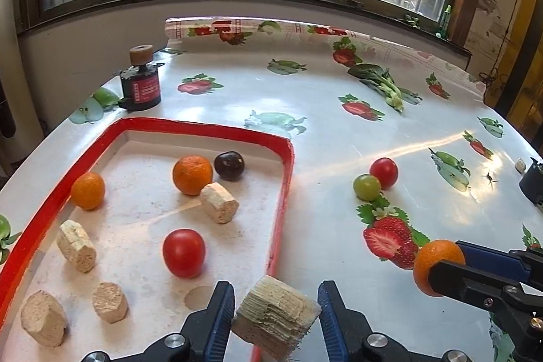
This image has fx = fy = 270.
Where should a text box go to avoid covering the green fruit located at column 367, row 187, right or left?
left
To approach the green fruit located at column 367, row 187 from the side facing the dark plum, do I come in from the right or left, in the camera view?
left
Calling sorted(objects, key=lambda o: o.y) on pixel coordinates with y pointing down, which is first, the green fruit located at column 367, row 187 or the beige wafer block located at column 273, row 318?
the green fruit
If the red tomato located at column 383, row 172 is nudged a bit to the left in the camera view, does the horizontal gap between it and the dark plum shrink?
yes
Suppose a sound pulse were emitted from the camera. Which would it hit sooner, the red tomato located at column 383, row 172 or the beige wafer block located at column 273, row 318?
the beige wafer block
If air were blown at the red tomato located at column 383, row 172 from the photo's middle outward, which way would the red tomato located at column 383, row 172 be pushed, left or right?
right
